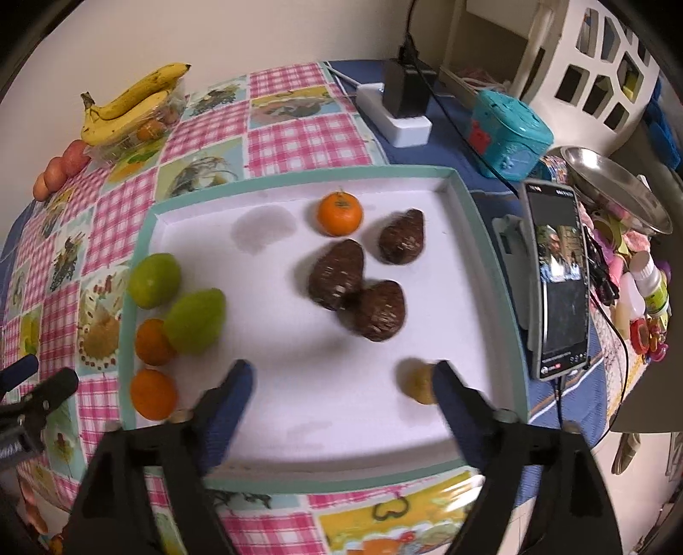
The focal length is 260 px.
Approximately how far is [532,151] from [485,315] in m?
0.19

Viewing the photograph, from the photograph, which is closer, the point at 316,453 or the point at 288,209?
the point at 316,453

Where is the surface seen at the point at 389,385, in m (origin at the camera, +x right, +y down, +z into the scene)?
(0.033, 0.061, 0.164)

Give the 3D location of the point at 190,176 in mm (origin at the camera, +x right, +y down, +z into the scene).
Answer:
(-162, -126, 230)

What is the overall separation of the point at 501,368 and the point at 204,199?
279 mm

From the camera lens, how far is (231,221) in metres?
0.21

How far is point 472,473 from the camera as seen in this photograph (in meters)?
0.14

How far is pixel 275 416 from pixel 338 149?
244 mm

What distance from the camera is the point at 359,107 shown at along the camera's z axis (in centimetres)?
27.5

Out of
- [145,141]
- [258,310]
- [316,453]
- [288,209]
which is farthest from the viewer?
[145,141]

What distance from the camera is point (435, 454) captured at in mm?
145

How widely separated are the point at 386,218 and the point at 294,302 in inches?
3.99

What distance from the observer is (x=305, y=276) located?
0.629 ft

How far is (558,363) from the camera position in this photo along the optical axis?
15.0cm

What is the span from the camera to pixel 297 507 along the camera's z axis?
0.437 feet

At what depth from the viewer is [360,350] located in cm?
17.3

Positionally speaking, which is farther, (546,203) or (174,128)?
(174,128)

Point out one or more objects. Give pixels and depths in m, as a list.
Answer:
- small yellowish fruit (415,383): 0.155 m
- teal-rimmed tray (503,299): 0.160 m
- orange (340,213): 0.179 m
